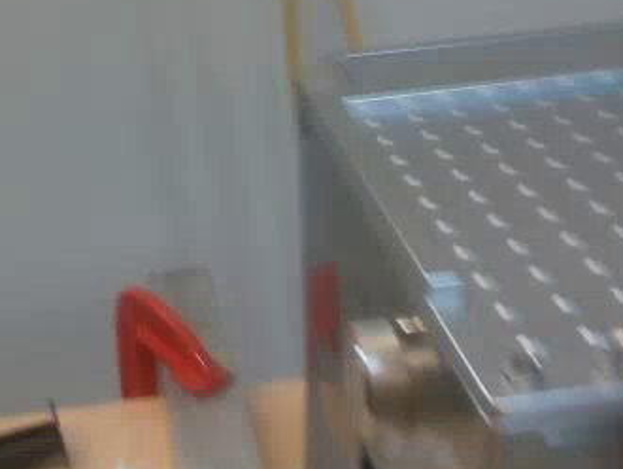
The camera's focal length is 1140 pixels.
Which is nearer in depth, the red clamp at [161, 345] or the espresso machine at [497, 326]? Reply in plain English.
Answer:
Between the espresso machine at [497, 326] and the red clamp at [161, 345], the nearer to the camera turns out to be the espresso machine.
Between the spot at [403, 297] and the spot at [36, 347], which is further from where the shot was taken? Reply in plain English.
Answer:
Seen from the camera, of the spot at [36, 347] and the spot at [403, 297] the further one is the spot at [36, 347].
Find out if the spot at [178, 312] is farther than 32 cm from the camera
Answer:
yes
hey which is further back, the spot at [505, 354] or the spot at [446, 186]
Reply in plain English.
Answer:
Of the spot at [505, 354] and the spot at [446, 186], the one farther from the camera is the spot at [446, 186].
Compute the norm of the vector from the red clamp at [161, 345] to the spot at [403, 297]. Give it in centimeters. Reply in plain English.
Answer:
Between the red clamp at [161, 345] and the spot at [403, 297], the distance is 41.5 cm.
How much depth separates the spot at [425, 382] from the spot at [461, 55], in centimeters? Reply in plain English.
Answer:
The depth gap between the spot at [425, 382] and the farther spot at [461, 55] is 14.6 cm.
